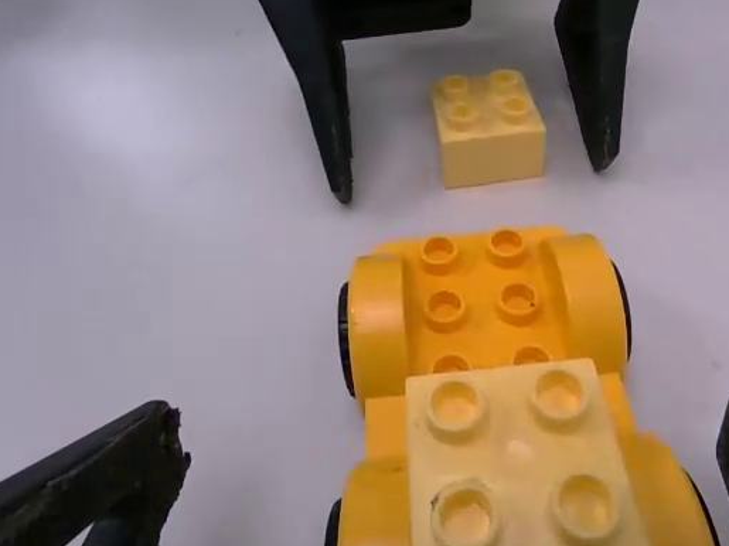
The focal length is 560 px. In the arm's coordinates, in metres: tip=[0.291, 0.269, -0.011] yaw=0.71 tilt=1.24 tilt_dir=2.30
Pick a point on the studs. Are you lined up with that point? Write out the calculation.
Studs: pixel (583, 502)
Spot straight below the gripper: (450, 430)
Error right in the image ≈ 0.020 m
Error up in the image ≈ -0.016 m
Image right, in the arm's axes = (cos(yaw), sin(yaw)) = (cos(0.71), sin(0.71)) = (0.758, 0.652)
Image up, in the arm's axes = (-sin(yaw), cos(yaw)) = (-0.652, 0.758)
Move = error right × image right + error up × image up = 0.020 × (0.758, 0.652) + (-0.016) × (-0.652, 0.758) = (0.026, 0.001) m
Target = tip + move = (0.291, 0.269) + (0.026, 0.001) = (0.317, 0.270) m
Length of the move = √(0.026² + 0.001²) = 0.026 m
Lined up (within 0.02 m)? 0.026 ≥ 0.02, so no
